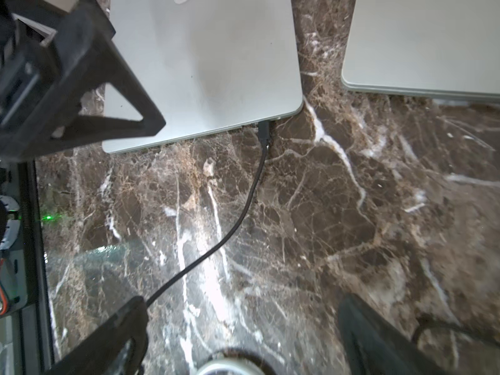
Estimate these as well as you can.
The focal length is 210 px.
Do we move right or left to line up with the silver laptop located at 465,50? -> right
How far forward must the end effector still travel before its fingertips draw level with the silver laptop located at 465,50? Round it. -> 10 centimeters
